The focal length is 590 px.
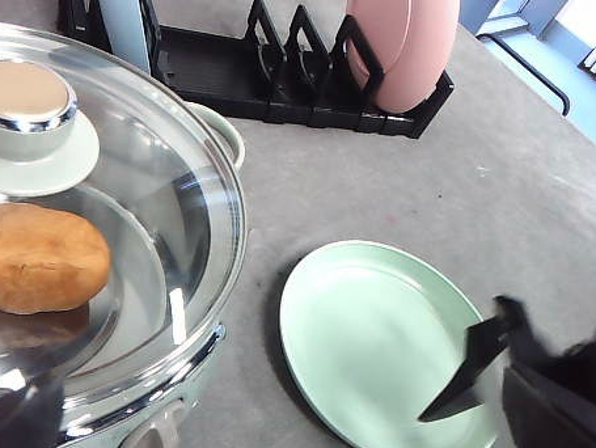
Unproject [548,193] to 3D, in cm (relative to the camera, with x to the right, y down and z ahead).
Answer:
(31.8, -3.9, 76.5)

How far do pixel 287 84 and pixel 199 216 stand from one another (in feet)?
1.107

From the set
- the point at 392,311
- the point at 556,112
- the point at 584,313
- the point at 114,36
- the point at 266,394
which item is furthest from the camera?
the point at 556,112

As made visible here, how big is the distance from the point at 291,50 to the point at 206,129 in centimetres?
34.7

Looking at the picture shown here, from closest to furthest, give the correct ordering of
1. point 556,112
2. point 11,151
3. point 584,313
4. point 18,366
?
point 11,151 → point 18,366 → point 584,313 → point 556,112

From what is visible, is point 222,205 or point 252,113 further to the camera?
point 252,113

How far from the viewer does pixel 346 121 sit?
0.675 m

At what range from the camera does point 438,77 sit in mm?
630

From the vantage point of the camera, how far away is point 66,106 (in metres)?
0.262

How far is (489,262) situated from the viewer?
0.626 metres

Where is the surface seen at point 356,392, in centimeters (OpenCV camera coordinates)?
(4.5, 13.0, 45.6)

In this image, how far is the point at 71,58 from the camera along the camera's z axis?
371 millimetres

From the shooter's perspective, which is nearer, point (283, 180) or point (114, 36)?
point (114, 36)

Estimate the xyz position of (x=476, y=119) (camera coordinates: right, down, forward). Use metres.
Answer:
(0.243, -0.142, 0.820)

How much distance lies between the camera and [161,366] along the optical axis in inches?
10.67

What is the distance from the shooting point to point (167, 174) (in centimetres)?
38.7

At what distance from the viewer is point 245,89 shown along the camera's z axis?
0.643 m

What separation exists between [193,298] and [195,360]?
0.033 meters

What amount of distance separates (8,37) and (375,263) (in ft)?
1.124

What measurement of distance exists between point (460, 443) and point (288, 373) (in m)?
0.144

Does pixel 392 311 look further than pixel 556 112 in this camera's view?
No

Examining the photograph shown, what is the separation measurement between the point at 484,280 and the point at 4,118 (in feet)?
1.585

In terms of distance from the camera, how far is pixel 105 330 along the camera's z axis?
0.381m
